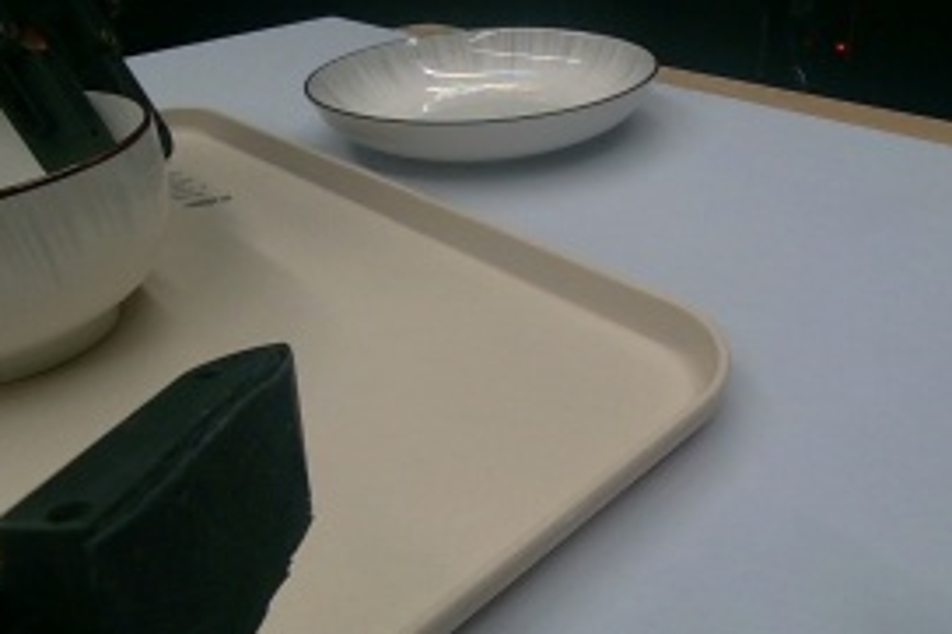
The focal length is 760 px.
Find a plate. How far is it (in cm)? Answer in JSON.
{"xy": [481, 85], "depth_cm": 45.0}
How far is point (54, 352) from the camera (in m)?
0.223
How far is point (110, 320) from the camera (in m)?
0.241
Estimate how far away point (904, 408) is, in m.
0.205
